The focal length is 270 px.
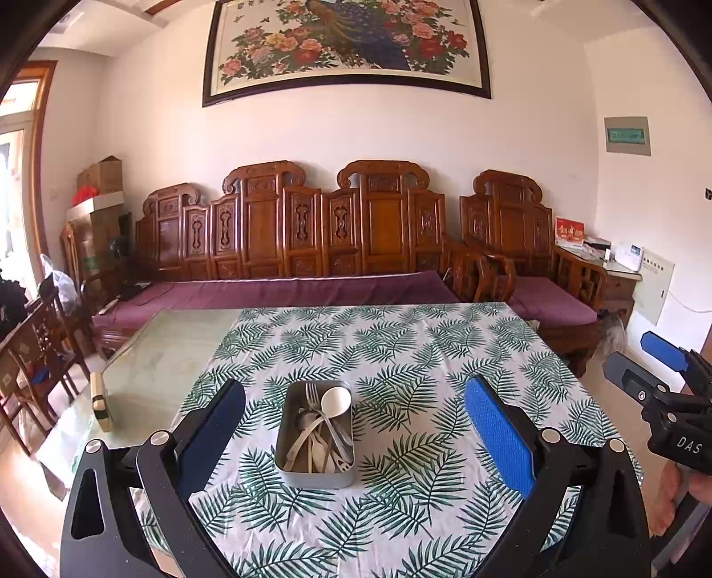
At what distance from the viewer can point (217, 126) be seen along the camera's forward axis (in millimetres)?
1295

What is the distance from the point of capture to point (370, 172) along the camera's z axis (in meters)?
1.406

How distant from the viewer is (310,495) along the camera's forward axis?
1.125ft

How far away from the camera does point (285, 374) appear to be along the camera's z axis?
2.013 feet

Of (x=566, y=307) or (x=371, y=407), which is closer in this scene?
(x=371, y=407)

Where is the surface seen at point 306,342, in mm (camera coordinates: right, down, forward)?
(-133, 108, 737)

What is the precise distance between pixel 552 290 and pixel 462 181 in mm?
832

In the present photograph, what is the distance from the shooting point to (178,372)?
59.4 centimetres

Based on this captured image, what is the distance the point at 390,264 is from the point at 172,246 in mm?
1437

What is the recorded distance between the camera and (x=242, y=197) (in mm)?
1447

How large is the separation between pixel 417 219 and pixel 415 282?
376 millimetres

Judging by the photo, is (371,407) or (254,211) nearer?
(371,407)

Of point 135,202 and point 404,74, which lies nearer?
point 404,74

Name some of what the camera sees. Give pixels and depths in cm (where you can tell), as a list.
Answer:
- white spoon [335,400]: 49.1 cm
- grey metal box [317,472]
- glass-topped table [165,356]
- small yellow-and-dark block [99,400]
- fork [313,394]: 50.6 cm
- leaf-print tablecloth [401,356]: 67.1 cm

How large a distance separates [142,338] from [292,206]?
106.6 cm

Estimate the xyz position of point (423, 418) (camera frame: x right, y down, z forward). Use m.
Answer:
(0.132, 0.224, 0.487)

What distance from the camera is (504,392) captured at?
525 mm

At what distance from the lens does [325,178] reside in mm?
1458
